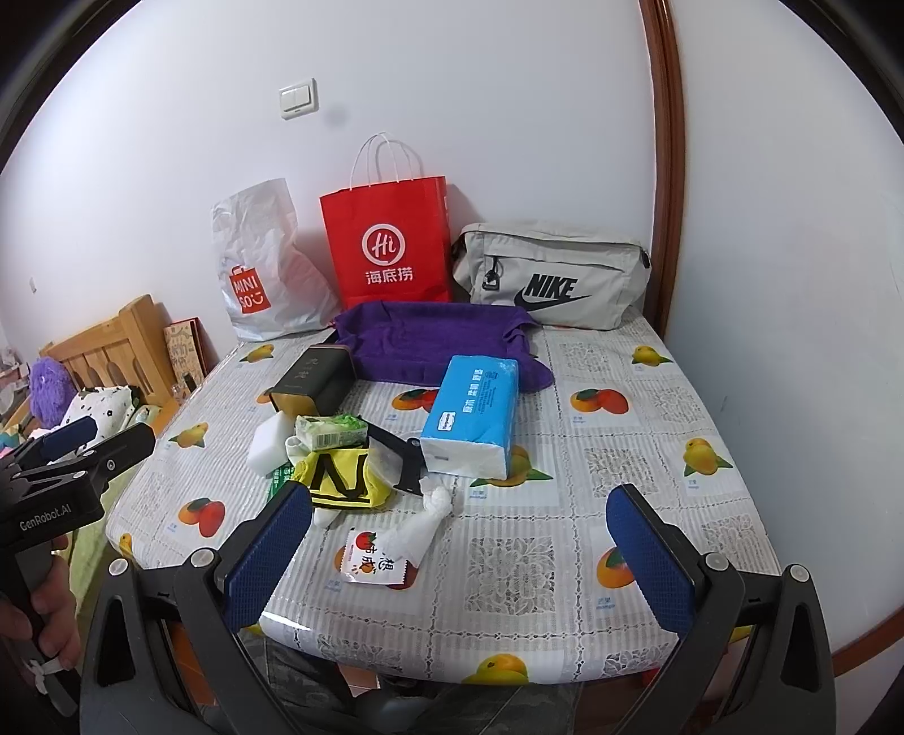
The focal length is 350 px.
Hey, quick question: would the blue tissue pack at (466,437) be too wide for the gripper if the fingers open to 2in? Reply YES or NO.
YES

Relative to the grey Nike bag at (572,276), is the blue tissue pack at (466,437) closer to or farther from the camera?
closer

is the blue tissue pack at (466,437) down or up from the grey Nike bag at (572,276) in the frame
down

